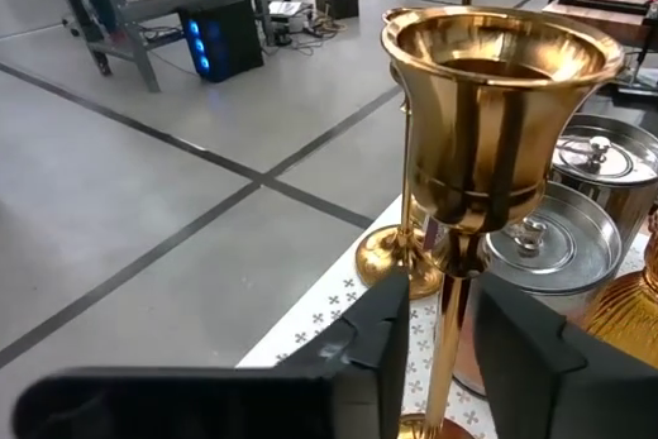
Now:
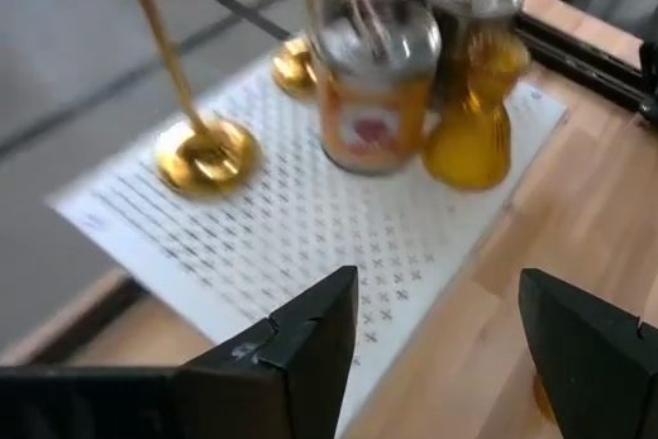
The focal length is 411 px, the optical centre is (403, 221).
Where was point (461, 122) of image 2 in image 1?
[634, 311]
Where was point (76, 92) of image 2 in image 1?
[98, 277]
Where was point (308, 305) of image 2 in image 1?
on the gripper
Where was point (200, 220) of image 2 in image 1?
out of view
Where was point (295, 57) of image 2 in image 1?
[381, 247]
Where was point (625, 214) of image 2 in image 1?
out of view
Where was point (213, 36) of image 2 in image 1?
[232, 206]
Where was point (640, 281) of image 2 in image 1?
out of view
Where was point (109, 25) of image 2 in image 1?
[135, 210]
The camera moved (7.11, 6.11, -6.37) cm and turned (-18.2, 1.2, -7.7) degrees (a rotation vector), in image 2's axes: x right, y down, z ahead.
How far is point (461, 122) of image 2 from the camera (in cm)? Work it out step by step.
In image 1: (634, 311)
Lens distortion: small
Corrected for the turn = (634, 311) rotated by (18.2, -1.2, 7.7) degrees = (611, 207)
Shift in x = 611 − 461 = 150 px
Pixels from centre = 611 − 403 = 208 px
Depth = (focal length × move right − pixels from centre × move ahead) ÷ shift = (411 × 7.11 − 208 × (-6.37)) ÷ 150 = (2922.21 − (-1324.96)) ÷ 150 = 4247.17 ÷ 150 = 28.3 cm
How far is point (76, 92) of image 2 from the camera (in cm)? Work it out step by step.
In image 1: (98, 277)
Lens distortion: small
Corrected for the turn = (98, 277) rotated by (18.2, -1.2, 7.7) degrees = (81, 101)
Shift in y = 101 − 92 = 9 px, too small to triangulate
Depth by eye ≈ 156.8 cm
